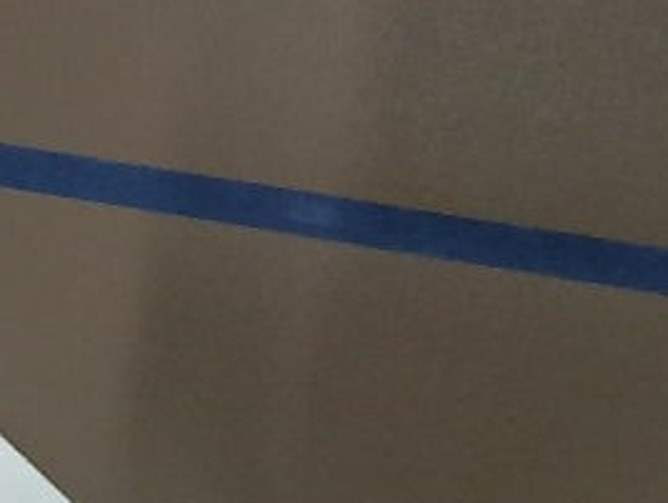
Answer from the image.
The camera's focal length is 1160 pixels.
- Is point (641, 501) out past 10cm from the camera?
(a) Yes (b) No
- a
- Along the viewing direction, how far away is point (389, 121)?
(a) 26.1cm (b) 11.3cm (c) 17.2cm
- a
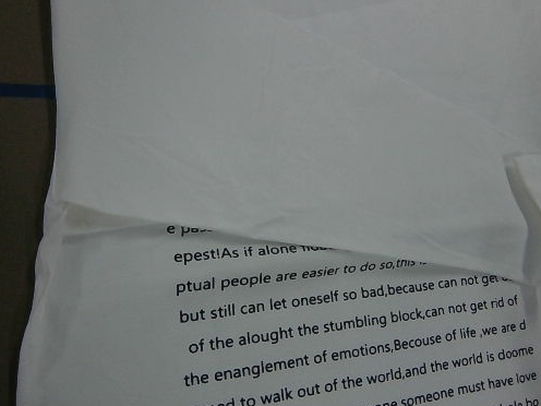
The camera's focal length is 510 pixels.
- Is point (332, 331) out past 90cm from the camera?
(a) No (b) Yes
- a
- Along the viewing direction, how far away is point (236, 22)?
(a) 80.8cm (b) 22.8cm (c) 12.1cm (d) 42.9cm
- d
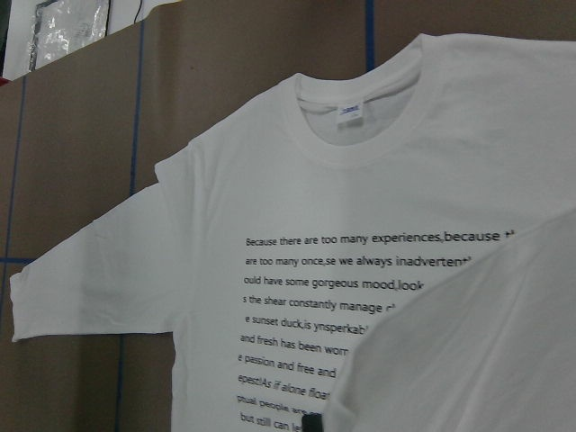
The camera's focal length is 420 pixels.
- Is point (18, 112) out past 200cm from the camera?
(a) Yes (b) No
- b
- Along the viewing direction, how far away is point (180, 124)?
(a) 60.9cm (b) 13.7cm (c) 28.9cm
- a
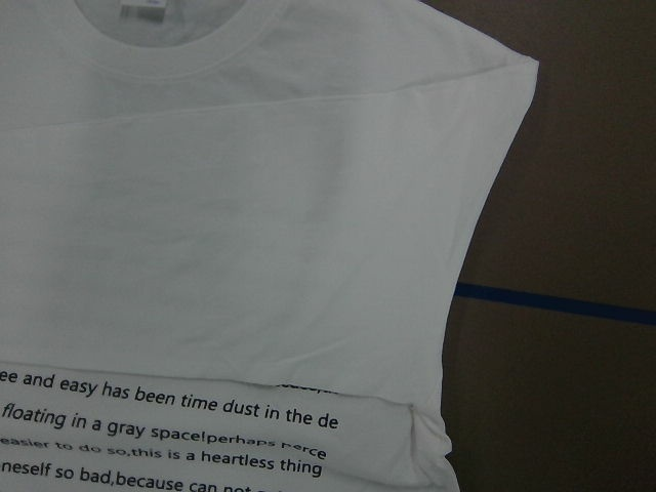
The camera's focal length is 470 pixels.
- Is point (208, 295) out past 10cm from the camera?
(a) No (b) Yes
- b
- Along the viewing direction, how far away is point (278, 118)?
(a) 33.2cm (b) 20.9cm
- a
